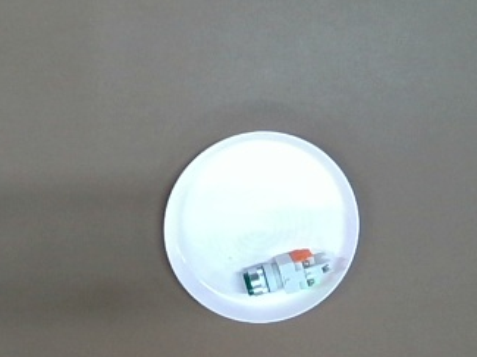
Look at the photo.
Prompt: Before I do anything, I need to know how wide the plate at column 263, row 196 is. (in millimetres) No need to be exact.
Response: around 186 mm

Prompt: What's the camera's distance to the plate at column 263, row 196 (millimetres)? No need to be exact.
Response: around 549 mm

